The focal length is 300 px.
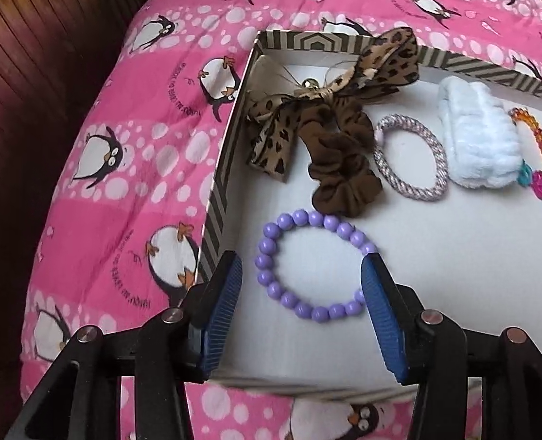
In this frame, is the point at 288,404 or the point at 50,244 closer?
the point at 288,404

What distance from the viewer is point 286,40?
0.632 feet

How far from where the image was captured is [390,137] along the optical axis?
0.19 metres

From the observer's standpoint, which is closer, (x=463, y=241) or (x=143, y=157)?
(x=463, y=241)

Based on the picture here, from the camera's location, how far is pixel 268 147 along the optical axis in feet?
0.56

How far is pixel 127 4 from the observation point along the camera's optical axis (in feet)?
1.16

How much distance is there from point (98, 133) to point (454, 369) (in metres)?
0.26

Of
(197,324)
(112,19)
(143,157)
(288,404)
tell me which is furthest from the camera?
(112,19)

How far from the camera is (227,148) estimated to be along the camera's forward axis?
0.16 m

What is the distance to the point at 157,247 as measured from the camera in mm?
177

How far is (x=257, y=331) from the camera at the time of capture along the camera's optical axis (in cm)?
15.9

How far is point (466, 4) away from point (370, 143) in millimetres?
234

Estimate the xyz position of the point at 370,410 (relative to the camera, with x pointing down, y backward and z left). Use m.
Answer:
(0.110, -0.139, -0.053)

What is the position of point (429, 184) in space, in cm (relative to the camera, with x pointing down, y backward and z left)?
(-2.2, -17.6, -10.3)

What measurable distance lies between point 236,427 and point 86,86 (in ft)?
1.50

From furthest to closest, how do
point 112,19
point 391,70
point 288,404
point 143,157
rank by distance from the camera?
point 112,19 → point 143,157 → point 391,70 → point 288,404

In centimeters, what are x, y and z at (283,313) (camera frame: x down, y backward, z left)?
(5.2, -16.1, -0.6)

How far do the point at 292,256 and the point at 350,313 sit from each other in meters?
0.05

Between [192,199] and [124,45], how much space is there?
208 mm

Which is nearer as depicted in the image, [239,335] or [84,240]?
[239,335]

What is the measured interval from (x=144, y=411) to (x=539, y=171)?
0.878 feet

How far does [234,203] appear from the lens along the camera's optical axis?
0.17m

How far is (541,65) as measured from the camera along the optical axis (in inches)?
7.17
